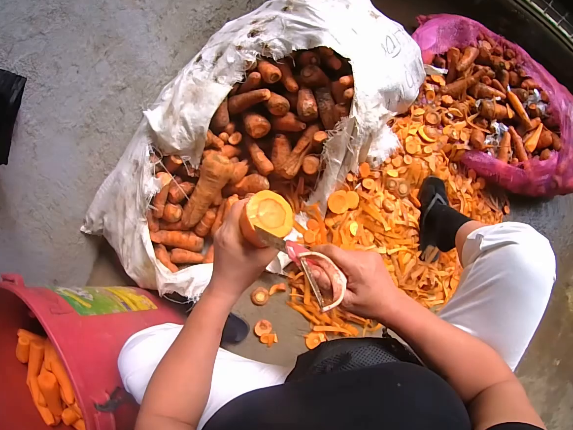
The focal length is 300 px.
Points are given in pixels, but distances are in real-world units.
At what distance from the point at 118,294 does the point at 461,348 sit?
0.716 meters

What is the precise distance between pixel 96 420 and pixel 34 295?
0.245 meters

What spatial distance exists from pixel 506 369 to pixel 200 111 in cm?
78.7

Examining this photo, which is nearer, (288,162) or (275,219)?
(275,219)

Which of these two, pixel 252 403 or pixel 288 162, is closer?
pixel 252 403

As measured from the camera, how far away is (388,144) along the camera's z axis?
73.4cm

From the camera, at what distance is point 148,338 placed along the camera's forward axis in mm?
382

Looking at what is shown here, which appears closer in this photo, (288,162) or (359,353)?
(359,353)

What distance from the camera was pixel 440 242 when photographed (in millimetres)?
725

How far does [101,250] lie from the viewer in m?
0.892

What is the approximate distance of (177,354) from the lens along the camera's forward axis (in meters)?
0.333

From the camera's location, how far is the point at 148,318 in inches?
25.44

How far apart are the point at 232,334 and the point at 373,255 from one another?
595 mm

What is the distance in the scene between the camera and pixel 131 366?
0.353m

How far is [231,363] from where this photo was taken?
44.3cm

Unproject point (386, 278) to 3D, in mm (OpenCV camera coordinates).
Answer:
(118, 72, 336)

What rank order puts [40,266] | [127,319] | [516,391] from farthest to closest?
1. [40,266]
2. [127,319]
3. [516,391]

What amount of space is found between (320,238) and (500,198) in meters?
0.632

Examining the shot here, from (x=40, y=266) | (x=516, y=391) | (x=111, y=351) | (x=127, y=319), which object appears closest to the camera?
(x=516, y=391)

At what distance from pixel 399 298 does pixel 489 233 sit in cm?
20.6

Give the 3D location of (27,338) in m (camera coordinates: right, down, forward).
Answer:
(-0.648, 0.280, 0.495)

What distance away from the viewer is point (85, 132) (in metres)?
0.627

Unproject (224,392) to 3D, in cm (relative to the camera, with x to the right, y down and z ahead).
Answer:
(-8.9, 25.5, 37.6)
